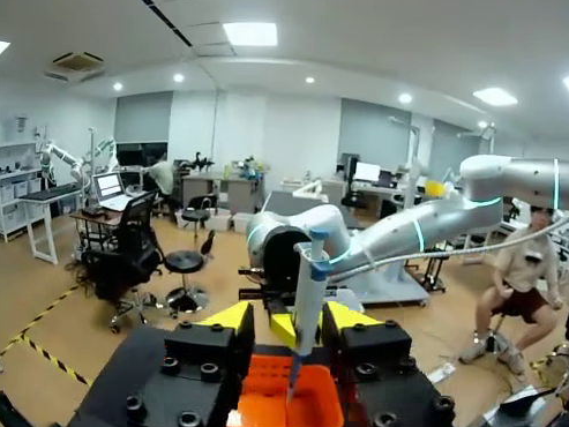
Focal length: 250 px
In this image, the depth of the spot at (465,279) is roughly 241 centimeters.
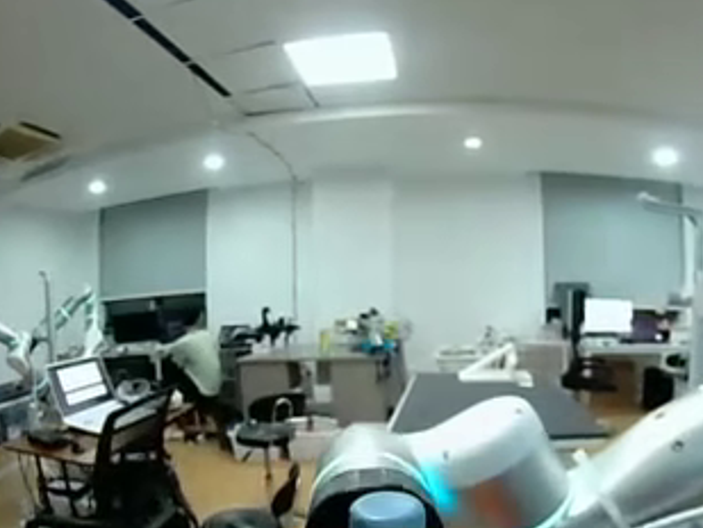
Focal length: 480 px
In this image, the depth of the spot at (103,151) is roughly 375 centimeters.
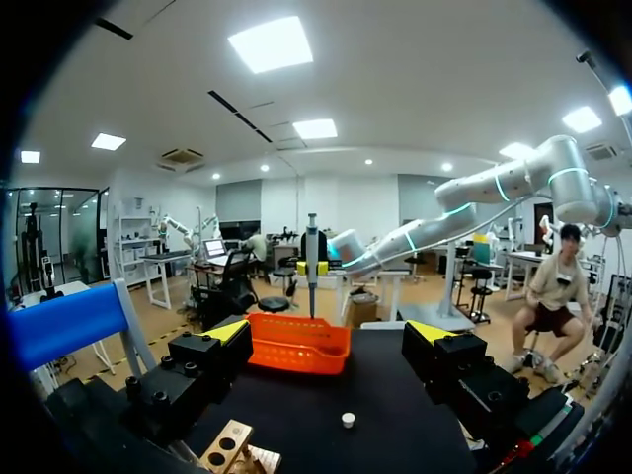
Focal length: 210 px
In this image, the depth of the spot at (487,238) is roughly 313 centimeters.
